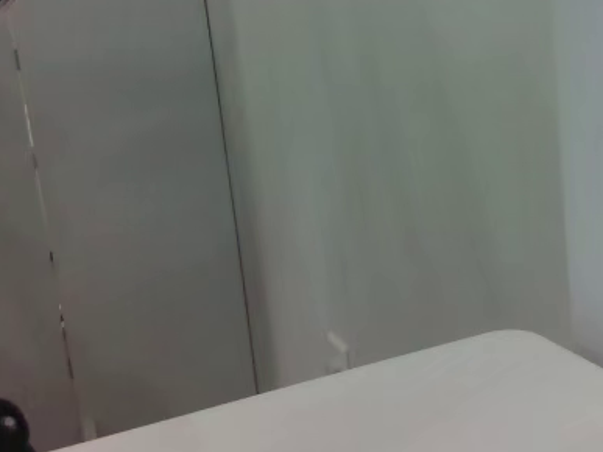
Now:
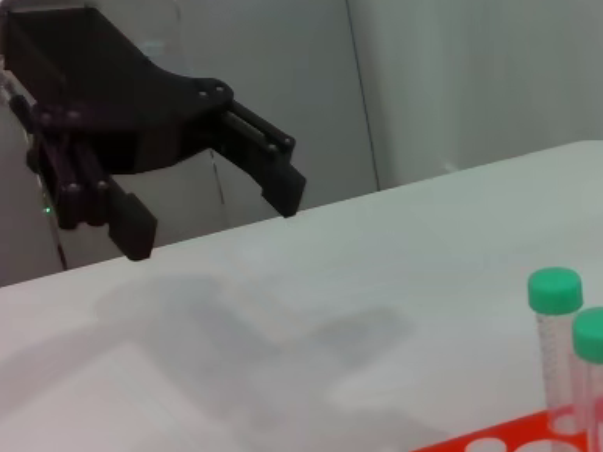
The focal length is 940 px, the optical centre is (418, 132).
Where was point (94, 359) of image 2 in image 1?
out of view
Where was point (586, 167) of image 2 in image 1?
[509, 372]
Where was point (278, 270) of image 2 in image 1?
out of view
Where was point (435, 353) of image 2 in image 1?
out of view
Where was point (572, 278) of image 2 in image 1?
out of view
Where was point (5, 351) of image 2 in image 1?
out of view
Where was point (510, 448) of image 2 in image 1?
out of view
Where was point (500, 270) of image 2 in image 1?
out of view
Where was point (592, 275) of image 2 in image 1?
out of view
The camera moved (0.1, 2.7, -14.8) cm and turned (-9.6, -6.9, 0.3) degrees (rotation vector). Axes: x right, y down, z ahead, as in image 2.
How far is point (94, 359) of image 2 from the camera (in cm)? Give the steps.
In image 1: out of view, so can't triangulate
Depth ≈ 62.2 cm
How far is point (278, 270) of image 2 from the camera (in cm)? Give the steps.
In image 1: out of view, so can't triangulate
Depth ≈ 72.2 cm
